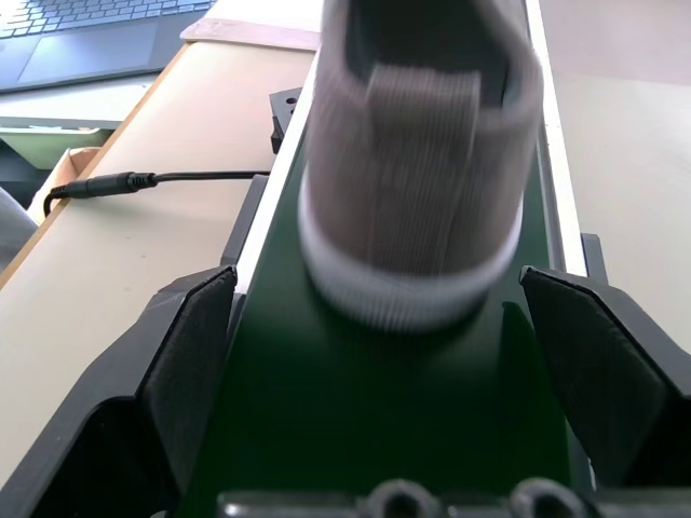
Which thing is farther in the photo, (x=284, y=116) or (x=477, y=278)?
(x=284, y=116)

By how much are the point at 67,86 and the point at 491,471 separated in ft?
1.60

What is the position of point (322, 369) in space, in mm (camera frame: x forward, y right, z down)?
(95, -5, 25)

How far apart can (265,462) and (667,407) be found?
0.226 ft

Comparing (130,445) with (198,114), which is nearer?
(130,445)

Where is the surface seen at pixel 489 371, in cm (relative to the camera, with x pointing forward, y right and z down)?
(9.4, 3.3, 2.5)

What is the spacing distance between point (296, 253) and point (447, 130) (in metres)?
0.06

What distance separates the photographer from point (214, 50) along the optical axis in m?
0.30

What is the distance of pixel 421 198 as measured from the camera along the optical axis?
7.5 centimetres

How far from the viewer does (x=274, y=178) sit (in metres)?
0.14

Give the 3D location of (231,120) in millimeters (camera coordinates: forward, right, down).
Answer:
(256, -67, -84)

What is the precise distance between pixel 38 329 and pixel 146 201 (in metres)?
0.08

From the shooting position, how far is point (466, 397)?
9.1 centimetres

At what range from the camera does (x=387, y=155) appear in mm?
72

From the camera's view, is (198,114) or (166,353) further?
(198,114)

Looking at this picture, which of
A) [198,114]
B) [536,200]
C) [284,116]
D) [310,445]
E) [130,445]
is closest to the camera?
[130,445]

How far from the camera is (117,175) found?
8.38 inches

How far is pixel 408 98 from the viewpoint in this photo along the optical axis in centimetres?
6.5

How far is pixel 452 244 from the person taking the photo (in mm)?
84

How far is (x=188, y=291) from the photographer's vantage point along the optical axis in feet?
0.26

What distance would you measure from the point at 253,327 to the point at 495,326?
0.188 ft

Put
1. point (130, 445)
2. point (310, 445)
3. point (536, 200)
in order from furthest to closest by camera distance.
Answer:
point (536, 200) → point (310, 445) → point (130, 445)
